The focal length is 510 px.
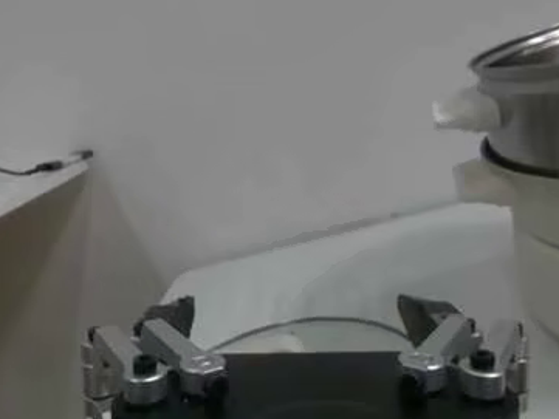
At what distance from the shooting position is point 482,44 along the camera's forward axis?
66.0cm

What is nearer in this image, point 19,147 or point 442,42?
point 442,42

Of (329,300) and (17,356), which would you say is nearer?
(329,300)

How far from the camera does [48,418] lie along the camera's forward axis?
91.6 cm

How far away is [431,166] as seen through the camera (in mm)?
718

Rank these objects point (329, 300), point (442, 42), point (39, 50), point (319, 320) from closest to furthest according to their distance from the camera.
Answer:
point (319, 320), point (329, 300), point (442, 42), point (39, 50)

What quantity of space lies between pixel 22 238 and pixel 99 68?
307 mm

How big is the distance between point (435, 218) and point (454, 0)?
286mm

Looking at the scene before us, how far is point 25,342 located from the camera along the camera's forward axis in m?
0.87

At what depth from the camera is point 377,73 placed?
2.241ft

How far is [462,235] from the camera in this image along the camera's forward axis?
0.62 m

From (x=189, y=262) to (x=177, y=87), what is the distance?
26.8cm

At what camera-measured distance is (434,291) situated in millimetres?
526

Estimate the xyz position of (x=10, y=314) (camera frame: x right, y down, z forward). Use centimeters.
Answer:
(-45.5, 17.7, 85.4)

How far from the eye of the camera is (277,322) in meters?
0.56

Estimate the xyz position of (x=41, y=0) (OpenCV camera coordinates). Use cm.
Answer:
(-33.4, -29.2, 68.9)

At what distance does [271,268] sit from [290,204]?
0.11 meters

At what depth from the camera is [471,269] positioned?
544 millimetres

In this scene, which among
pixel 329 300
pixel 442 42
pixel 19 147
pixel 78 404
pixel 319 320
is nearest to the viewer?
pixel 319 320

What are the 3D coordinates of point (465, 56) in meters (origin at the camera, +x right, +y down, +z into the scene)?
(0.246, -0.203, 0.667)

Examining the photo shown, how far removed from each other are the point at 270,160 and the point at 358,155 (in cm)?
12.6

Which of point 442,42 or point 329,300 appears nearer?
point 329,300

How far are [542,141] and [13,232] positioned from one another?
2.518 feet
